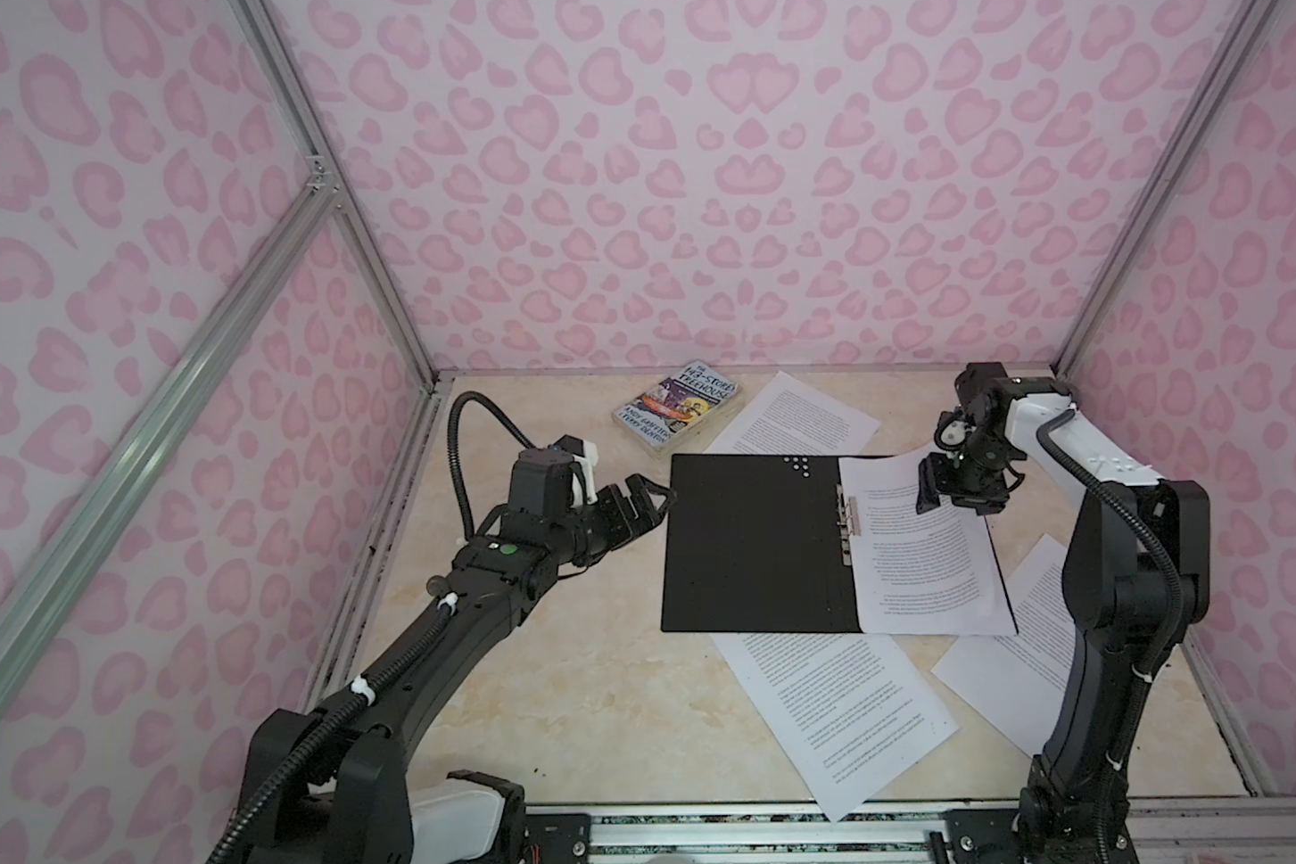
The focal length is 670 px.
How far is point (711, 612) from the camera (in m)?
0.94
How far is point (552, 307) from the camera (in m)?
1.16
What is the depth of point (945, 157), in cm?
97.3
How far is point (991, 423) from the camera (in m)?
0.77
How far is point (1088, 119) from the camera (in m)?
0.92
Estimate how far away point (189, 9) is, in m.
0.72
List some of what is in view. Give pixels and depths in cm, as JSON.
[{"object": "colourful paperback book", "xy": [681, 400], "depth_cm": 115.9}]
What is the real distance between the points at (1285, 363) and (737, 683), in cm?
78.5
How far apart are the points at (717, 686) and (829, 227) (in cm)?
70.1
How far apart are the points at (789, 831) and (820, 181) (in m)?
0.86
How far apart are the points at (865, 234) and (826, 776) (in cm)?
78.1
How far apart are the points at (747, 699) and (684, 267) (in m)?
0.67
